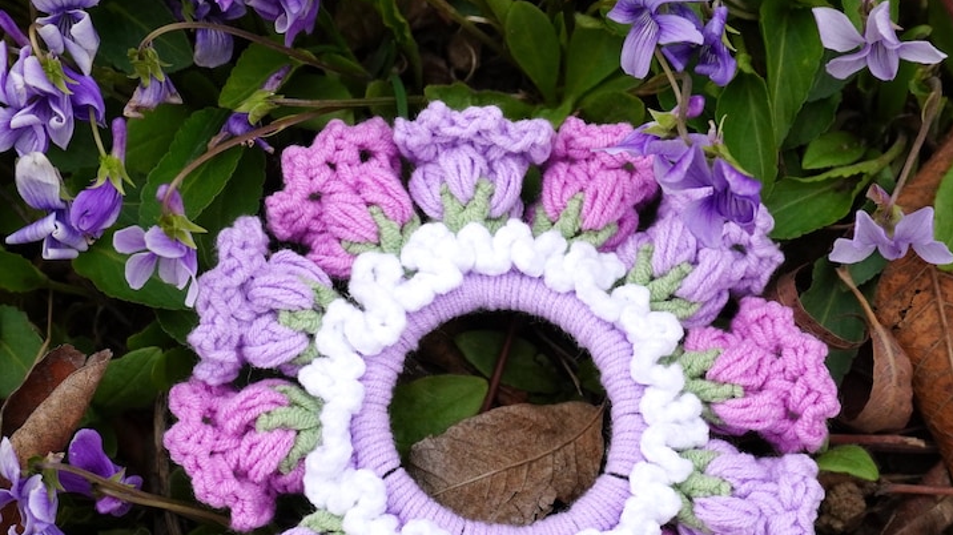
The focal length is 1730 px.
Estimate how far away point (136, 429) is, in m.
0.305
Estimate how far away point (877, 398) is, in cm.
29.7
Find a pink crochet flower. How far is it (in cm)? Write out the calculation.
Location: (340, 192)
Opposite edges: (302, 242), (387, 125)
Span in the image = sqrt((387 - 302)**2 + (242 - 125)**2) = 145 px
Physical span ~ 2.4 cm
Depth = focal length * physical span / span in the image = 1730 * 2.4 / 145 = 28.6 cm
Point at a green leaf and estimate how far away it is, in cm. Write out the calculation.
Location: (788, 60)
Opposite edges: (779, 144), (788, 3)
Span in the image = sqrt((788 - 779)**2 + (144 - 3)**2) = 141 px
Physical span ~ 2.4 cm
Depth = focal length * physical span / span in the image = 1730 * 2.4 / 141 = 29.4 cm
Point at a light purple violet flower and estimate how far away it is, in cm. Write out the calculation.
Location: (869, 44)
Opposite edges: (819, 32), (945, 57)
Span in the image = sqrt((945 - 819)**2 + (57 - 32)**2) = 128 px
Physical span ~ 2.0 cm
Depth = focal length * physical span / span in the image = 1730 * 2.0 / 128 = 27.0 cm
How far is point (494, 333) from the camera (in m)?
0.306
